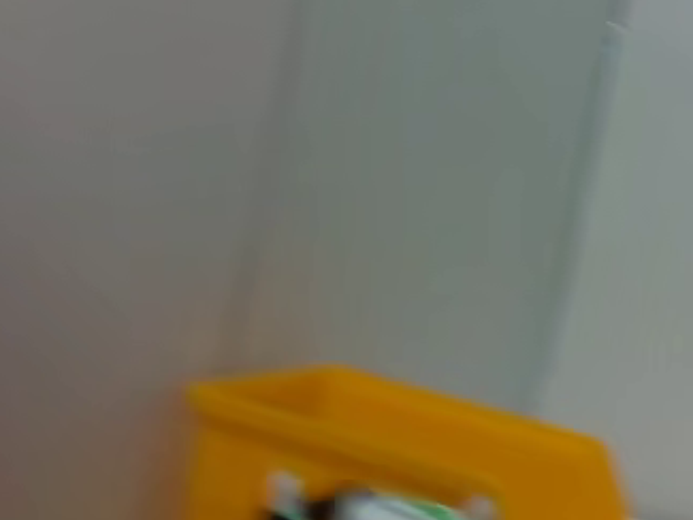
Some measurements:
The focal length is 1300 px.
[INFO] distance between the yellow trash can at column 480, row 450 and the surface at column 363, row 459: 13 cm
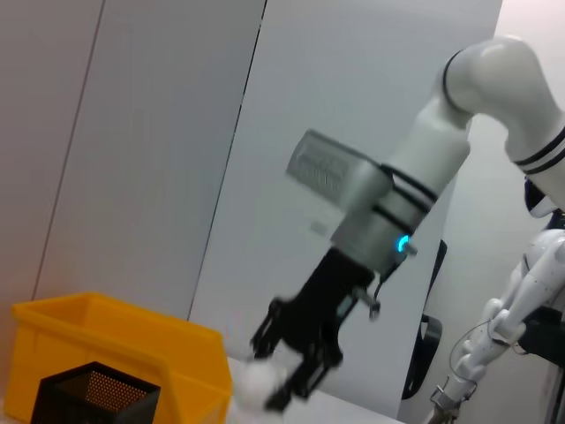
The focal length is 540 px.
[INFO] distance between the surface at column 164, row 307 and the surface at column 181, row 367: 29 cm
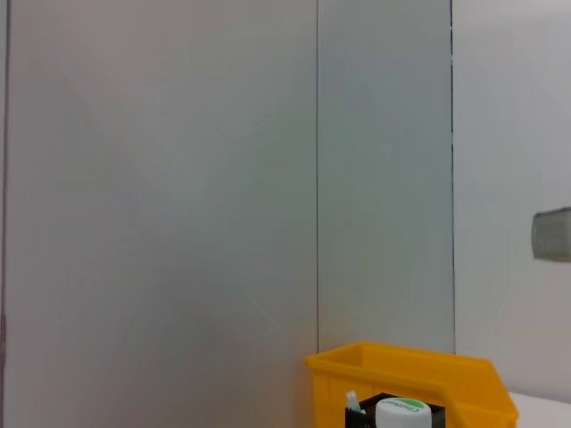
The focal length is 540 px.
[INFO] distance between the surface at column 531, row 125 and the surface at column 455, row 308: 37 cm
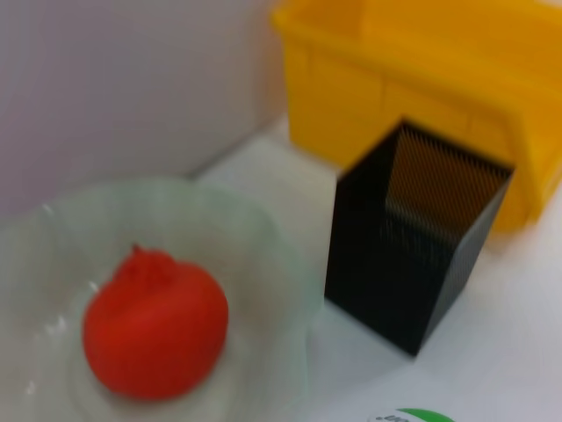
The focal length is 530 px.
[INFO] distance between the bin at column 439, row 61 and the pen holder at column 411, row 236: 25 cm
